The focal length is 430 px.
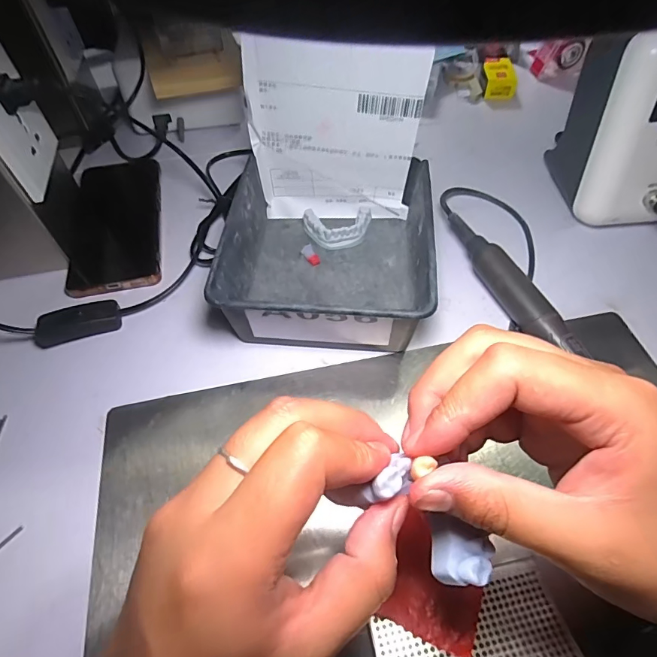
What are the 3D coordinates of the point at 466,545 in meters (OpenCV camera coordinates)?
(0.055, 0.087, 0.174)

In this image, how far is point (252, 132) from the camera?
370mm

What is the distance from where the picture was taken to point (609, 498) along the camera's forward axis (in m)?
0.149

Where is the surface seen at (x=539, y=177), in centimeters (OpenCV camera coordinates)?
(21.7, -15.5, 44.5)

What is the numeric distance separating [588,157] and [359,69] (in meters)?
0.207

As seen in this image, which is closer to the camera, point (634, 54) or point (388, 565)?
point (388, 565)

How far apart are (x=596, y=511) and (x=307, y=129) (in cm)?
33.5

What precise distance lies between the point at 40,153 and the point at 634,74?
0.461 metres

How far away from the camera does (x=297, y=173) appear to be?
0.397 meters

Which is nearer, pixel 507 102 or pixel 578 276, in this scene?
pixel 578 276

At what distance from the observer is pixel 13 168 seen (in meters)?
0.318

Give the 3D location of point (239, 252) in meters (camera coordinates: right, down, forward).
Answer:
(-0.070, -0.060, 0.340)

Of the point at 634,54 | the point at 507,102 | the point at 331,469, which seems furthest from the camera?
the point at 507,102

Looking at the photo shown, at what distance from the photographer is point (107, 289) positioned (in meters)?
0.366

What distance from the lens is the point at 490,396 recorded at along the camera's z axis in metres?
0.155

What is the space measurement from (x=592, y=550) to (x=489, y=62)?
22.53 inches

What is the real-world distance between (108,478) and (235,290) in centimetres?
15.4

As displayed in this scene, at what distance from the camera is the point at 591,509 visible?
0.150 meters

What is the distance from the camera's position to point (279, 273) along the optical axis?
379 mm

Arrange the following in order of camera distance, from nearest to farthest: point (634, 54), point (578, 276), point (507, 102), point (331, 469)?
point (331, 469) → point (634, 54) → point (578, 276) → point (507, 102)

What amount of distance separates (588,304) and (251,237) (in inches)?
11.42

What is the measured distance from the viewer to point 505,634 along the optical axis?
22.1 centimetres

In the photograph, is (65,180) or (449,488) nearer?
(449,488)
